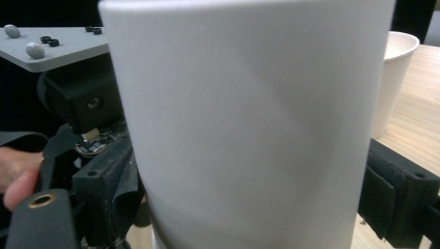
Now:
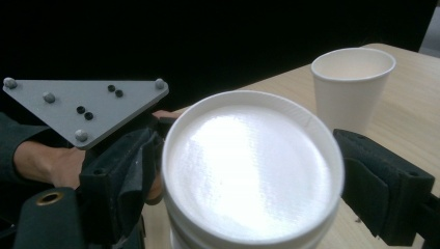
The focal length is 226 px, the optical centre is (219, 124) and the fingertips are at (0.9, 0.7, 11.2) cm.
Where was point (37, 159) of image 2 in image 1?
[9, 163]
